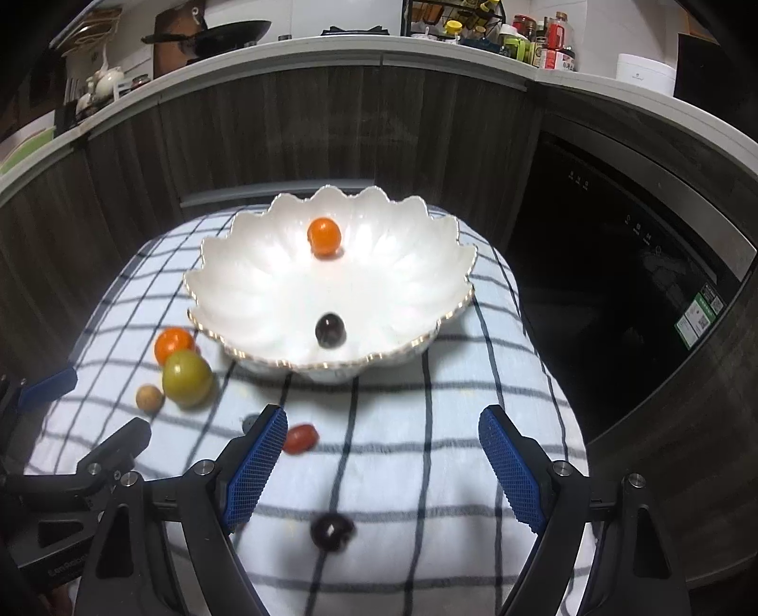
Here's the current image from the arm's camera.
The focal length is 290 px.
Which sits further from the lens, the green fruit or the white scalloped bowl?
That's the white scalloped bowl.
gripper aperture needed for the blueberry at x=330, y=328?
I'd estimate 2.6 cm.
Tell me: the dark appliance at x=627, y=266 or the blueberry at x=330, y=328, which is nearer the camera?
The blueberry, it seems.
